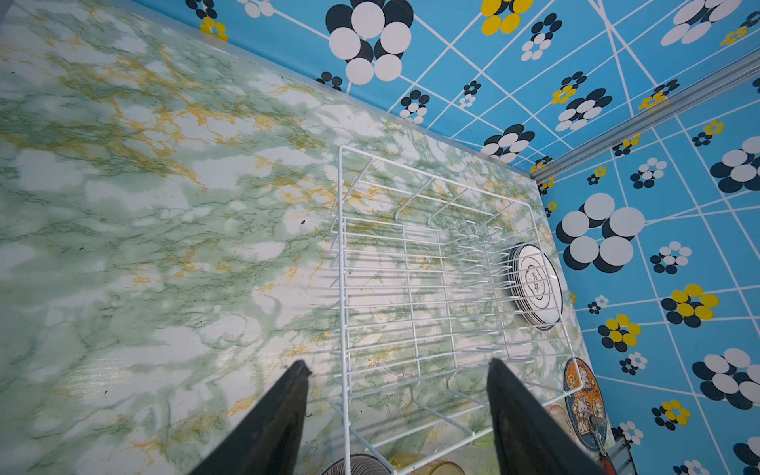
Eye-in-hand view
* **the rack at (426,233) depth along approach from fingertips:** 406 millimeters
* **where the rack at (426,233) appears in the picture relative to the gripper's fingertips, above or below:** above
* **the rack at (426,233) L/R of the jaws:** right
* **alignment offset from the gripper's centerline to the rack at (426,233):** right by 65 millimeters, down by 175 millimeters
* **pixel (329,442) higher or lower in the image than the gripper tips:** lower
